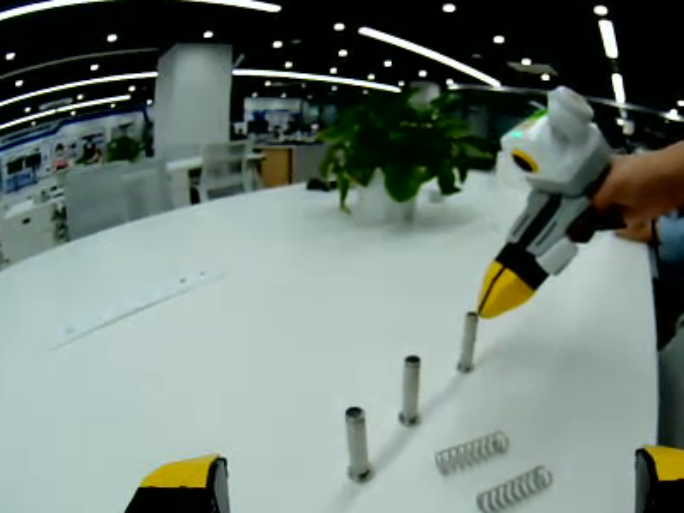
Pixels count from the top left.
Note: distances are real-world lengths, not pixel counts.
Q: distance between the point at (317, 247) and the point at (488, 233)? about 37.1 centimeters
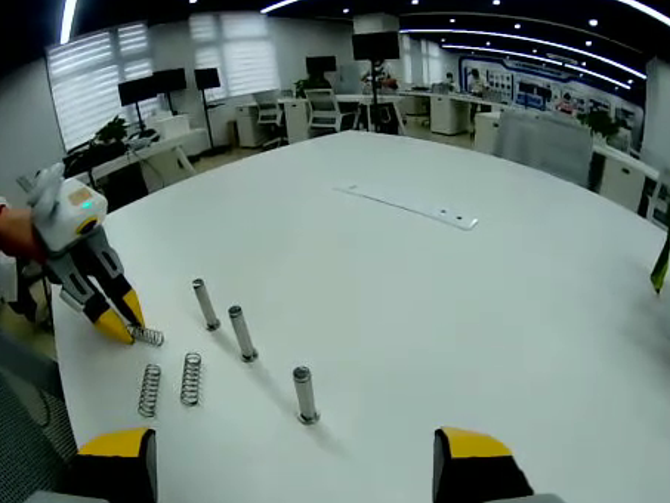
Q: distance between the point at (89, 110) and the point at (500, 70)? about 809.7 centimeters
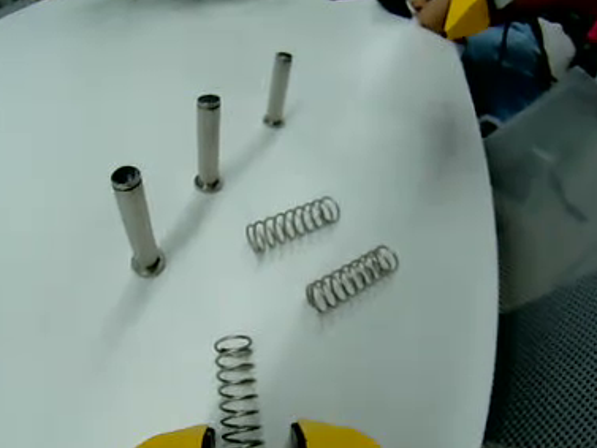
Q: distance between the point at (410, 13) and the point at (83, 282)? about 102.9 centimeters
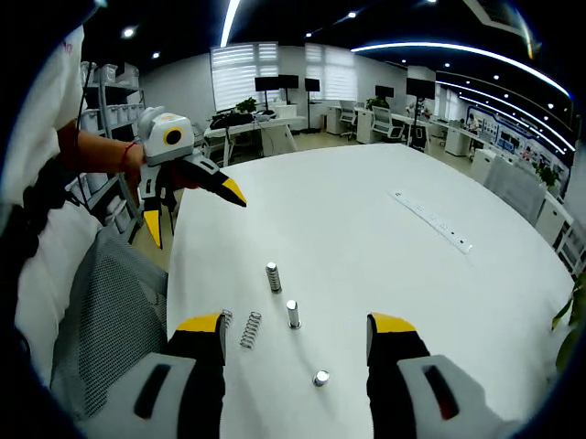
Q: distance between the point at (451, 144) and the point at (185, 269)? about 581.1 centimeters
